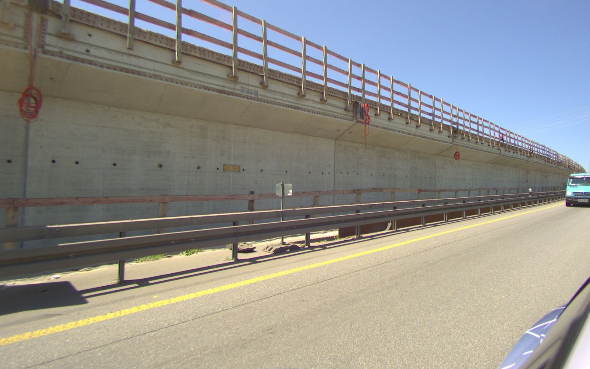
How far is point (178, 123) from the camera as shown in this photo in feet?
29.0

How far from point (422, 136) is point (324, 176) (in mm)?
6898

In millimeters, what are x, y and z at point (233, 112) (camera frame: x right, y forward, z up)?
(-1783, 9475, 2042)

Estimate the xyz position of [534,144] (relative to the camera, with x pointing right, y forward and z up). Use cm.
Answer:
(2644, 3306, 386)

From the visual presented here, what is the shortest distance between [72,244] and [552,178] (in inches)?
2309

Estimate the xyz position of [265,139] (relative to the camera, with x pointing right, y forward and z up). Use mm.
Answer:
(-914, 10793, 1403)

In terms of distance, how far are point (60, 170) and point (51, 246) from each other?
166 centimetres

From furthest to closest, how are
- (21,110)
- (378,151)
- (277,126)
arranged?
1. (378,151)
2. (277,126)
3. (21,110)

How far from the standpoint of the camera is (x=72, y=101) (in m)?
7.18

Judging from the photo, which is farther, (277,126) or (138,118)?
(277,126)

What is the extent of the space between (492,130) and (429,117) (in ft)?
33.9

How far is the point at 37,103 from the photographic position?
19.5 feet

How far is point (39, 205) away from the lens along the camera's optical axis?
18.1 ft

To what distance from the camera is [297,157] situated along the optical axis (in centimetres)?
1176

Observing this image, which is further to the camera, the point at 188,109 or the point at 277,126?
the point at 277,126

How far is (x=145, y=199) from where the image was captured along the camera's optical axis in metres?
6.63

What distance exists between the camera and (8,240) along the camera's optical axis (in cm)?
379

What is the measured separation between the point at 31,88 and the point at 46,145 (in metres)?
1.43

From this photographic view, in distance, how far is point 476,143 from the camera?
21593mm

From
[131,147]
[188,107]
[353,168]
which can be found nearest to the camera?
[131,147]

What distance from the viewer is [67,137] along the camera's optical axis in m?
7.10

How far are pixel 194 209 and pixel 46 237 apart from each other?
5046 millimetres

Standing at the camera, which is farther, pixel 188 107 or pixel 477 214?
pixel 477 214
